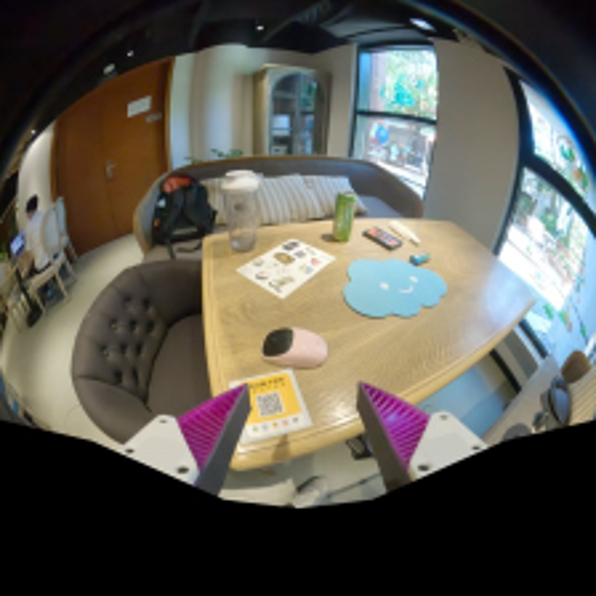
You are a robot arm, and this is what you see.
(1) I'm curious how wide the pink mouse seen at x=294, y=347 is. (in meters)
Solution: 0.063 meters
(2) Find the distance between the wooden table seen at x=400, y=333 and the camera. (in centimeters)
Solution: 41.8 centimeters
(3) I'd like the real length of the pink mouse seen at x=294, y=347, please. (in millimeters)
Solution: 97 millimeters
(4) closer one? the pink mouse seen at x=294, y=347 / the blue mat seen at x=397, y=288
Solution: the pink mouse
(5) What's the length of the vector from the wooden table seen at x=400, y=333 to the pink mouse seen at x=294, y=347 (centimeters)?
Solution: 21.7 centimeters
